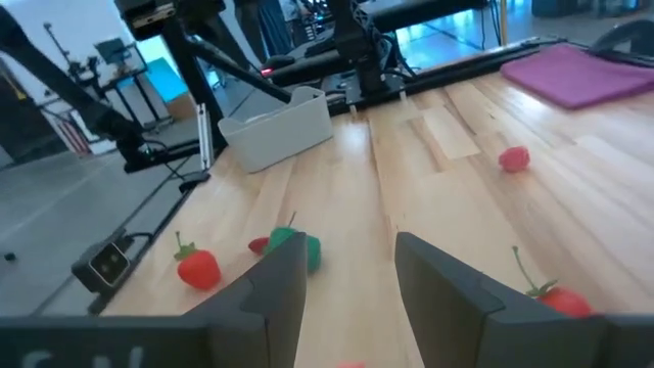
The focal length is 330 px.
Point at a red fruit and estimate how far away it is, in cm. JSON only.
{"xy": [514, 157], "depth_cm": 36.1}
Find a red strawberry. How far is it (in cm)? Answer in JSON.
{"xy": [198, 271], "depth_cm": 34.7}
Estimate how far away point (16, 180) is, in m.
5.240
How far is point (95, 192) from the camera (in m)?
3.616
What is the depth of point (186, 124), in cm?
471.7
